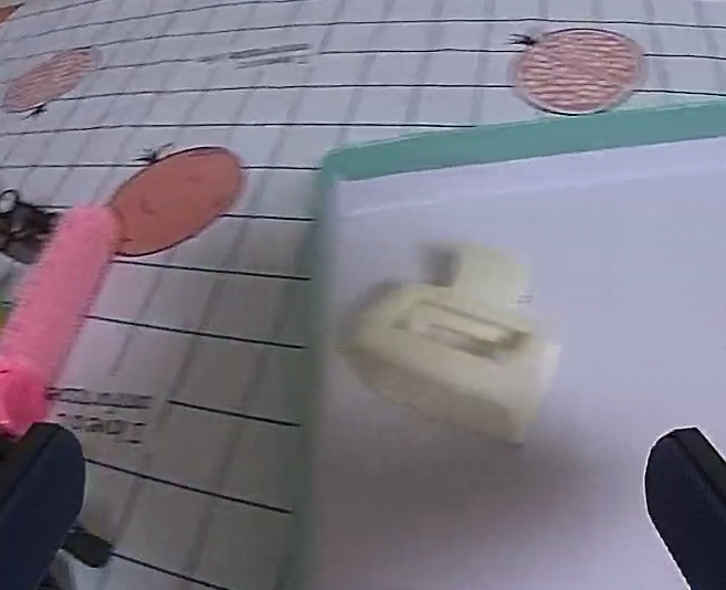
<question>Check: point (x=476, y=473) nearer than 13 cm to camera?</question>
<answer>nope</answer>
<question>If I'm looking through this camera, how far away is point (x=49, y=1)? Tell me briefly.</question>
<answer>The z-distance from the camera to point (x=49, y=1) is 47.8 cm.</answer>
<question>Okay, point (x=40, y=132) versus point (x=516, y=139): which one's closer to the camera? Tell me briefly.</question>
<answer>Point (x=40, y=132) and point (x=516, y=139) differ in depth, and the closer of them is point (x=516, y=139).</answer>
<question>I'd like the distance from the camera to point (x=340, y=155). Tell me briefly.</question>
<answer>The distance from the camera to point (x=340, y=155) is 24.6 cm.</answer>
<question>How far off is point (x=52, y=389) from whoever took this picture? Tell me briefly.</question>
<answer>Relative to the camera, point (x=52, y=389) sits at a depth of 24.6 cm.</answer>
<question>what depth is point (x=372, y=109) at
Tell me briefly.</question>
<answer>Point (x=372, y=109) appears at a camera distance of 30.9 cm.</answer>
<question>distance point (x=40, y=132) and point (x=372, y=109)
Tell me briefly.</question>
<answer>The distance separating point (x=40, y=132) and point (x=372, y=109) is roughly 20.3 cm.</answer>
